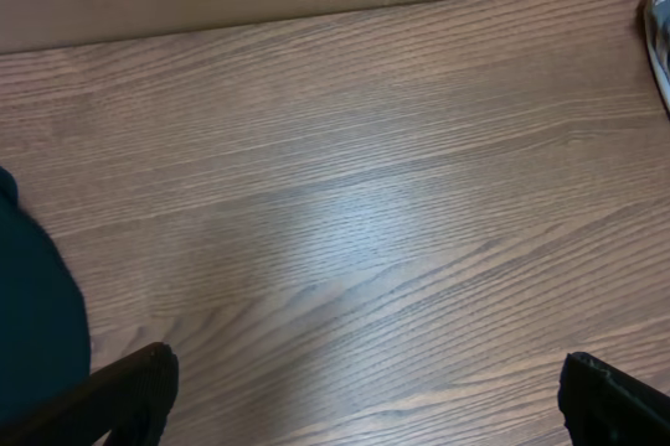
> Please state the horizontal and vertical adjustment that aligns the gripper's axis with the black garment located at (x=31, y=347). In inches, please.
Left: 10.5 in, then down: 6.0 in.
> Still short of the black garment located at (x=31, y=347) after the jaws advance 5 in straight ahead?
Yes.
